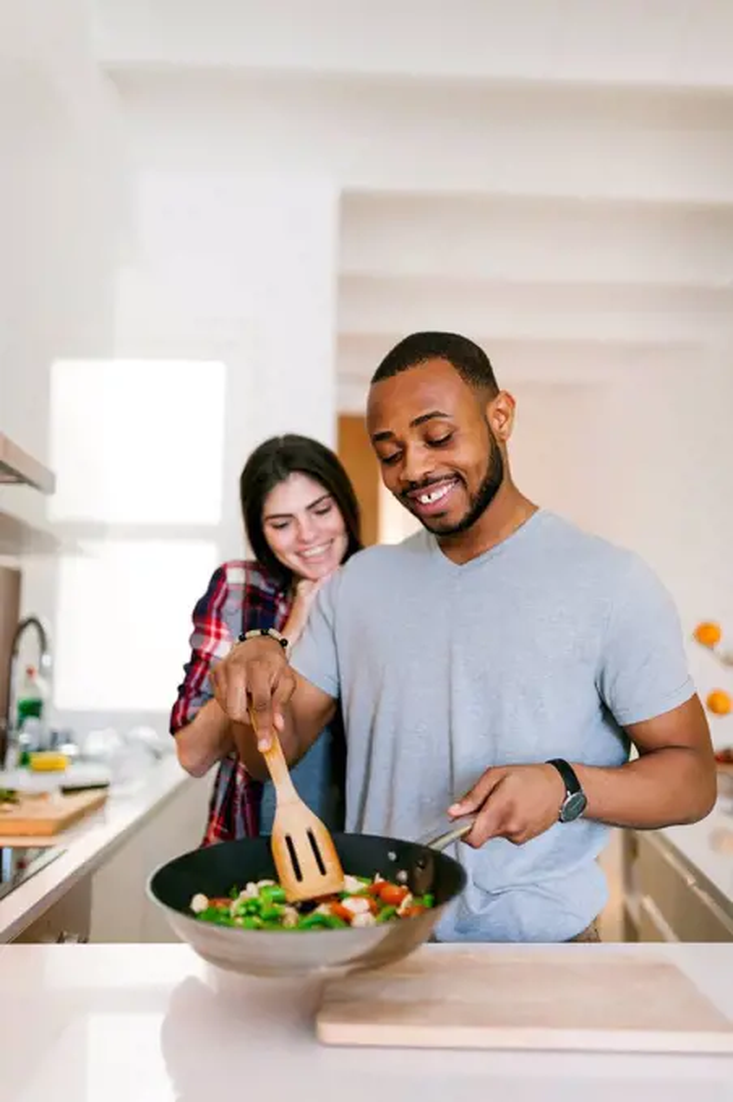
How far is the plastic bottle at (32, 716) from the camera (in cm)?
258.4
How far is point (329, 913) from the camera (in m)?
0.883
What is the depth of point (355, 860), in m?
0.862
